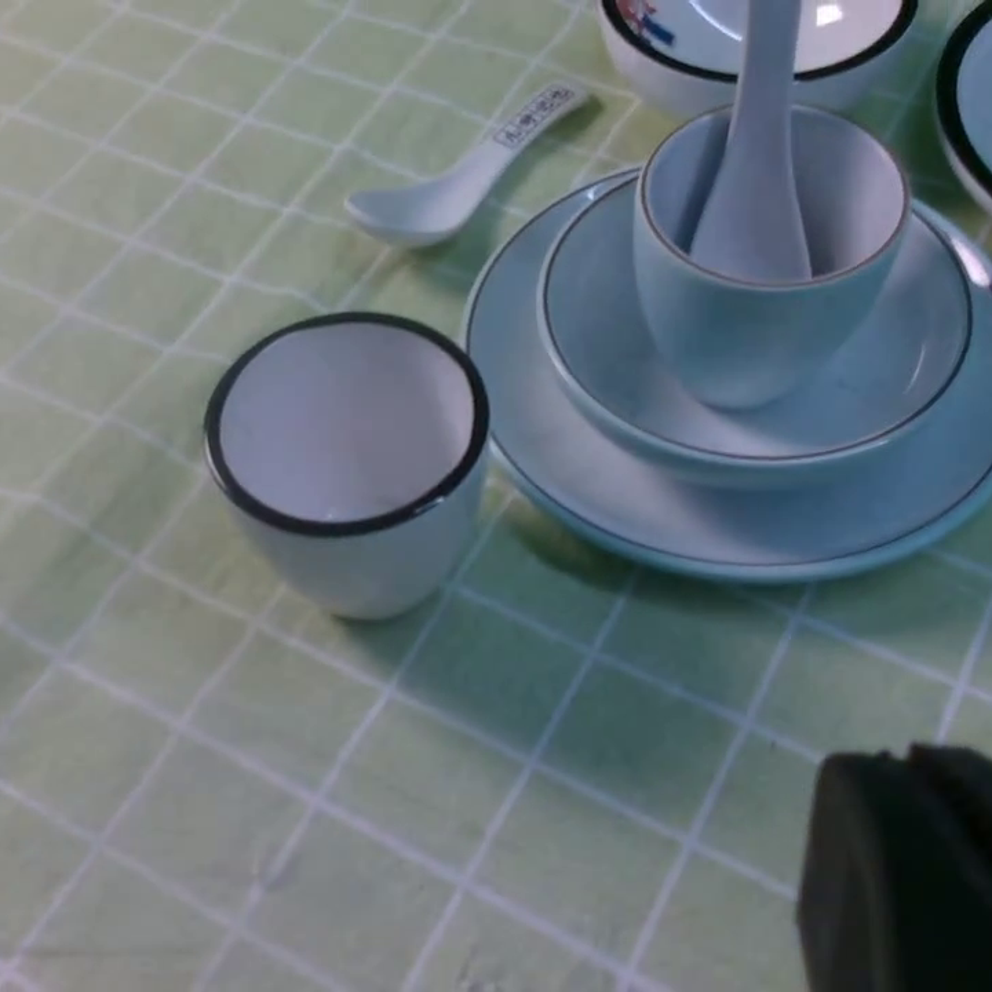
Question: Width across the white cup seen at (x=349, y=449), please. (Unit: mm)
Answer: about 73 millimeters

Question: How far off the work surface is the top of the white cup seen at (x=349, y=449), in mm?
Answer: about 77 millimeters

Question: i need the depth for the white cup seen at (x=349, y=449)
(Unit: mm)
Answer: about 374 millimeters

